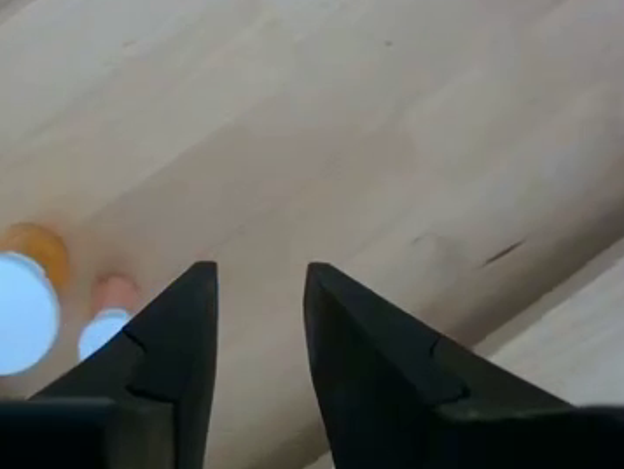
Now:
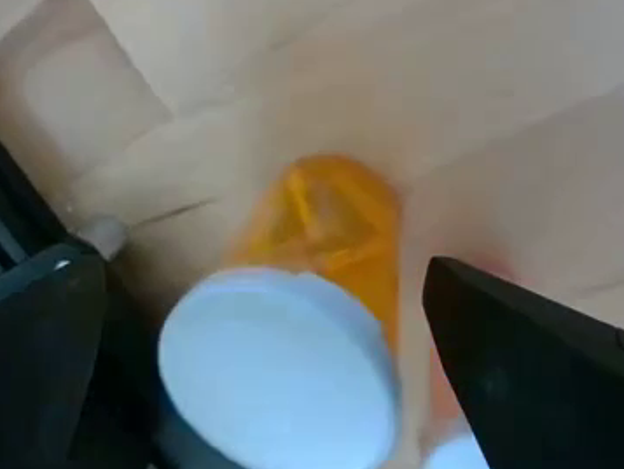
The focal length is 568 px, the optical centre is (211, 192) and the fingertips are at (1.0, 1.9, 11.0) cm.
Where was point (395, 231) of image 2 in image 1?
[64, 259]
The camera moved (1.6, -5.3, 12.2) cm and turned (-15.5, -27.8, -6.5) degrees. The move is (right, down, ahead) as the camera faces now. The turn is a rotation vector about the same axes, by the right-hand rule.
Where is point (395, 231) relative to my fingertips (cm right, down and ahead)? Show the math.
Same point in image 1: (64, 259)
Lens distortion: small
Without the rotation = (64, 259) rotated by (15.5, 27.8, 6.5) degrees = (349, 101)
Parallax in y = 101 - 231 = -130 px
Pixels from centre = 101 - 192 = -91 px
Depth = (focal length * move down - pixels from centre * move ahead) / parallax = (568 * (-5.3) - (-91) * 12.2) / (-130) = (-3010.4 - (-1110.2)) / (-130) = -1900.2 / (-130) = 14.6 cm
Right of the camera = (x - centre x) * depth / focal length = (395 - 211) * 14.6 / 568 = 4.7 cm
Down from the camera = (y - centre y) * depth / focal length = (231 - 192) * 14.6 / 568 = 1.0 cm
Offset = (right, down, depth) - fingertips = (4.7, 1.0, 14.6) - (1.0, 1.9, 11.0) = (3.7, -0.9, 3.6) cm
Between the fingers? no
